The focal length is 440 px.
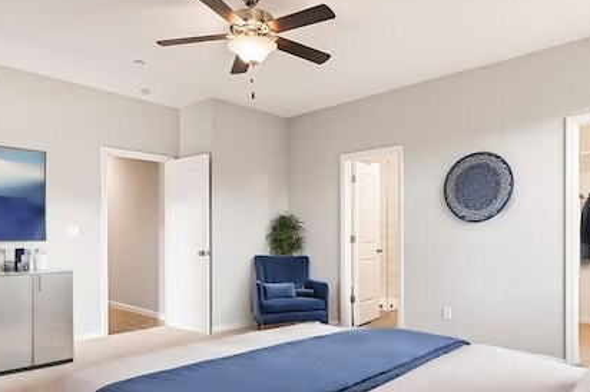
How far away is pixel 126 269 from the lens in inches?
275

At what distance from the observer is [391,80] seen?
4906mm

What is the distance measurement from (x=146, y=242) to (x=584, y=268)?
6.07 metres

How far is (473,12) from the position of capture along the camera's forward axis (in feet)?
11.2

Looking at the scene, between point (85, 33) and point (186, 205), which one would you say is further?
point (186, 205)

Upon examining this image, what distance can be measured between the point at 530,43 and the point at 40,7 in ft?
12.9

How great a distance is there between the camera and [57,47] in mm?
4076

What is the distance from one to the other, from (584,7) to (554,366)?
2.74 meters

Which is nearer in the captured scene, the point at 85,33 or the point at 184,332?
the point at 85,33

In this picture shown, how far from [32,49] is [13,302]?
2.25 m

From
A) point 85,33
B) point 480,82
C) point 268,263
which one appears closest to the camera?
point 85,33

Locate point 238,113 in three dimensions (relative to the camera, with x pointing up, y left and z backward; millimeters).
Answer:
(1029, 716, -5792)

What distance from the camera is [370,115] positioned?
5419 mm

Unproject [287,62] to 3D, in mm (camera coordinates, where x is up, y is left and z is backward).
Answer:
(1269, 71, -4407)

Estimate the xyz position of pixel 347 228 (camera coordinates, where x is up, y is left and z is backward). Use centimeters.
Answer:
(-42, -66, -557)

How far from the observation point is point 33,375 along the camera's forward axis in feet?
12.2

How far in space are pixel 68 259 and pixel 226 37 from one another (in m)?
3.15

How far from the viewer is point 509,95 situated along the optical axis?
4.30 m

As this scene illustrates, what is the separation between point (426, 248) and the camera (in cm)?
476

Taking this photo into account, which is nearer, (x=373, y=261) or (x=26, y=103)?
(x=26, y=103)

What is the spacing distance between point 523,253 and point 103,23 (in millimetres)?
4112

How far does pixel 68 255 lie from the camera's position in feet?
15.8

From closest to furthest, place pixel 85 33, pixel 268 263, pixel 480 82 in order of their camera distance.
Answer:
pixel 85 33 < pixel 480 82 < pixel 268 263
